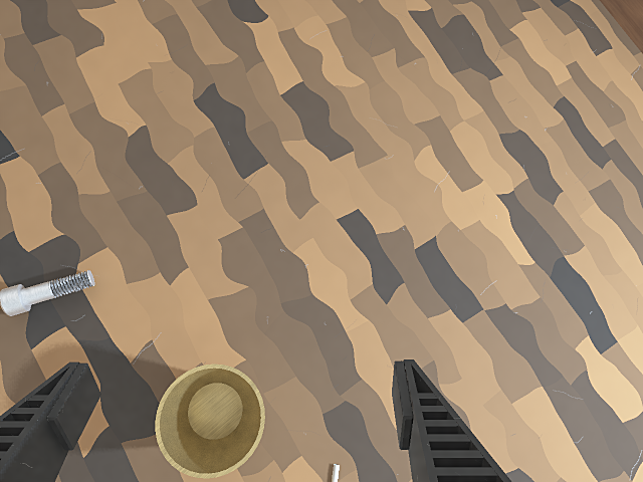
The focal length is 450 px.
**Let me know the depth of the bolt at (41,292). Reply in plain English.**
Somewhere near 39.8 cm.

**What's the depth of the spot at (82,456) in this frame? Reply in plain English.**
It's roughly 38.6 cm from the lens.

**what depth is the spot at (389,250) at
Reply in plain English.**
The camera is 49.2 cm from the spot at (389,250).

